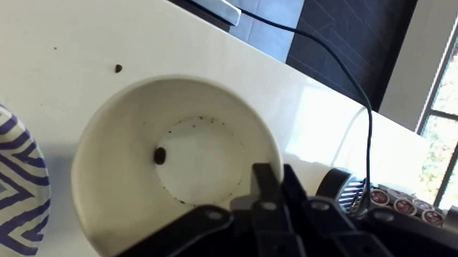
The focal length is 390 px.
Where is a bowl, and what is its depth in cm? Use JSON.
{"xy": [177, 114], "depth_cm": 20.4}
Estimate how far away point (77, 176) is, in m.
0.17
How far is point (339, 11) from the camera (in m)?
2.50
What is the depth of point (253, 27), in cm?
186.0
